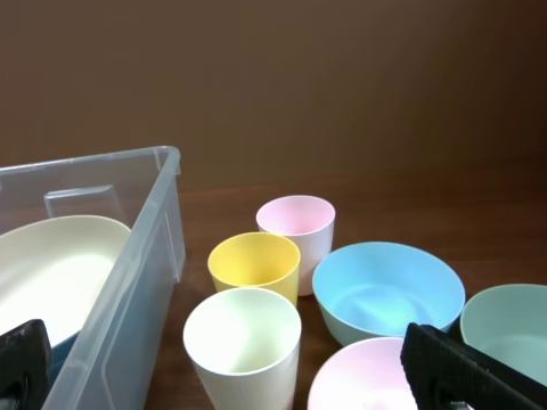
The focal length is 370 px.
To widen the gap from the pale pink round plastic bowl @ column 359, row 382, which vertical direction should the gripper move in the picture?
up
If the pale pink round plastic bowl @ column 359, row 382 is your reference, is the container @ column 116, row 186 up or down in this image?
up
Versus the mint green round bowl @ column 531, row 324, is the pale pink round plastic bowl @ column 359, row 382 further right or further left in the image?
left
From the blue bowl @ column 388, row 286, which vertical direction in the image leads to the pale pink round plastic bowl @ column 359, row 382? Say up or down.
down
Camera stays still; the container @ column 116, row 186 moves. Right or left to be horizontally centred?
right
